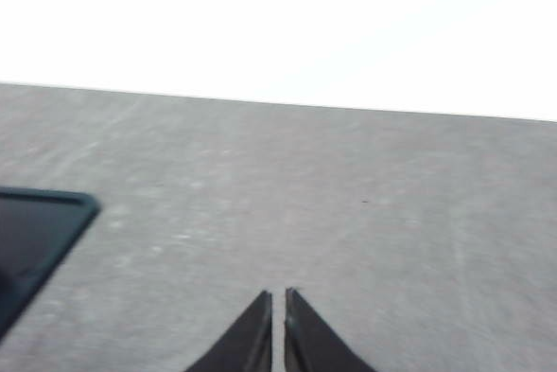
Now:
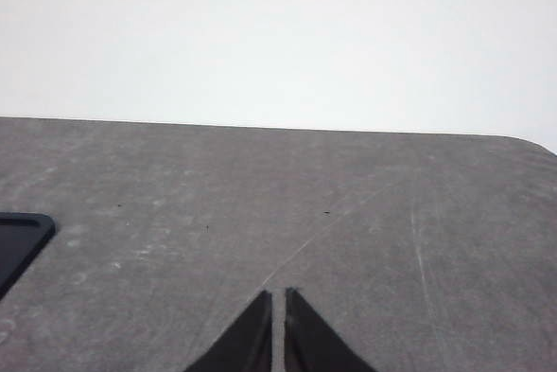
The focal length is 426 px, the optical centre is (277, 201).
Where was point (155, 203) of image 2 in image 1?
[193, 185]
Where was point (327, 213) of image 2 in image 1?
[365, 202]
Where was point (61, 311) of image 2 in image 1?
[107, 295]
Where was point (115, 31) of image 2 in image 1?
[155, 2]
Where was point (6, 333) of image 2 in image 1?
[55, 315]
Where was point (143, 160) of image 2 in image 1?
[181, 138]
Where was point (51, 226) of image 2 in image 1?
[95, 206]
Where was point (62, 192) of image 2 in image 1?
[105, 170]
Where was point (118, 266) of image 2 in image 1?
[159, 250]
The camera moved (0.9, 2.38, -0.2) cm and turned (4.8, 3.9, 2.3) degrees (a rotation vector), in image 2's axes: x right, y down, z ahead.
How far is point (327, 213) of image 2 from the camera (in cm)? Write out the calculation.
Match in image 1: (365, 202)
Lens distortion: small
Corrected for the turn = (365, 202) rotated by (-4.8, -3.9, -2.3) degrees = (336, 235)
Parallax in y = 235 - 213 = 22 px
Pixels from centre = 235 - 201 = 34 px
Depth = (focal length × move down - pixels from centre × move ahead) / parallax = (426 × 2.38 - 34 × (-0.2)) / 22 = (1013.88 - (-6.8)) / 22 = 1020.68 / 22 = 46.4 cm
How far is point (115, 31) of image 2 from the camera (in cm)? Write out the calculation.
Match in image 1: (155, 2)
Lens distortion: small
Corrected for the turn = (155, 2) rotated by (-4.8, -3.9, -2.3) degrees = (121, 46)
Parallax in y = 46 - 31 = 15 px
Pixels from centre = 46 - 201 = -155 px
Depth = (focal length × move down - pixels from centre × move ahead) / parallax = (426 × 2.38 - (-155) × (-0.2)) / 15 = (1013.88 - 31) / 15 = 982.88 / 15 = 65.5 cm
